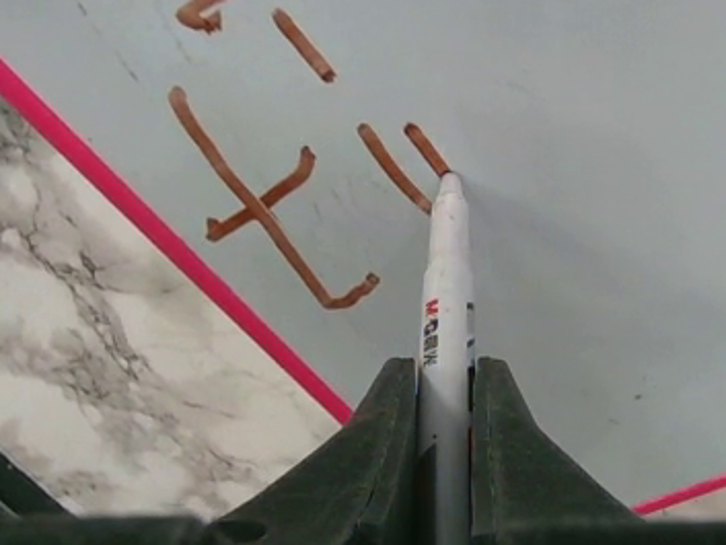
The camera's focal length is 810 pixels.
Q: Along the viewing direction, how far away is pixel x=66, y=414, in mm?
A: 399
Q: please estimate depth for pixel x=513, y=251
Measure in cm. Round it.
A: 19
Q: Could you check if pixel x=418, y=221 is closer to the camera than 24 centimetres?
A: Yes.
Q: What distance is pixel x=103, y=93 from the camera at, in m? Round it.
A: 0.16
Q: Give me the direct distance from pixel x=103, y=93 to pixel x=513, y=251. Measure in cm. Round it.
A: 9
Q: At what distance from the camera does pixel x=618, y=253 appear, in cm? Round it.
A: 19
